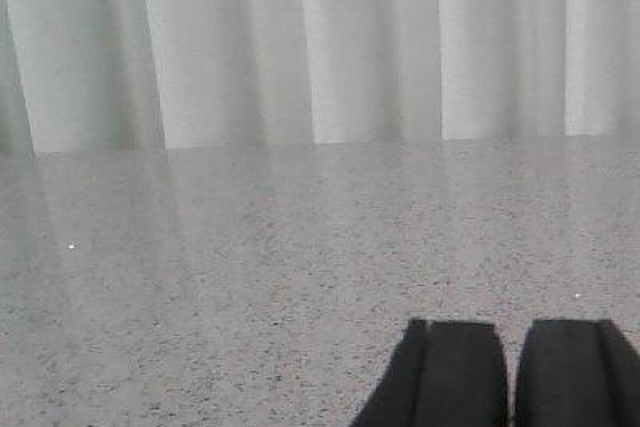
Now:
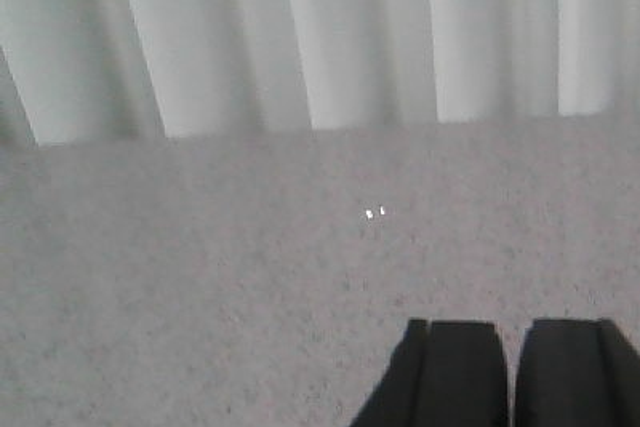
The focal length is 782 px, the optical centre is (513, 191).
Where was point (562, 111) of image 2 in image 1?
[568, 131]
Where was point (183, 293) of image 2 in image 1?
[162, 239]
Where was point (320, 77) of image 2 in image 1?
[327, 90]
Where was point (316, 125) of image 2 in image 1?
[318, 140]
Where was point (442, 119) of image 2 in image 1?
[447, 136]
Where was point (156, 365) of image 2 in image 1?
[123, 283]
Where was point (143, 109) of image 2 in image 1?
[146, 126]
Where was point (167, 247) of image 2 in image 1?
[152, 211]
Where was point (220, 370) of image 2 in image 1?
[192, 286]
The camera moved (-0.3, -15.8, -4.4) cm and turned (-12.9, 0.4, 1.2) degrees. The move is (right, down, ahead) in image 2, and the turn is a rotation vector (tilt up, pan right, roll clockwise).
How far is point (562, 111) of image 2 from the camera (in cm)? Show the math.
Match in image 1: (568, 131)
Lens distortion: small
Without the rotation = (568, 131) rotated by (12.9, -0.4, -1.2) degrees = (562, -53)
Shift in y = -53 - 111 = -164 px
Pixels from centre = -53 - 191 = -244 px
Depth = (focal length * move down - pixels from centre * move ahead) / shift = (782 * (-15.8) - (-244) * (-4.4)) / (-164) = (-12355.6 - 1073.6) / (-164) = -13429.2 / (-164) = 81.9 cm
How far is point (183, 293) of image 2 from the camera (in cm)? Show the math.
Match in image 1: (162, 239)
Lens distortion: small
Without the rotation = (162, 239) rotated by (12.9, -0.4, -1.2) degrees = (151, 69)
Shift in y = 69 - 293 = -224 px
Pixels from centre = 69 - 191 = -122 px
Depth = (focal length * move down - pixels from centre * move ahead) / shift = (782 * (-15.8) - (-122) * (-4.4)) / (-224) = (-12355.6 - 536.8) / (-224) = -12892.4 / (-224) = 57.6 cm
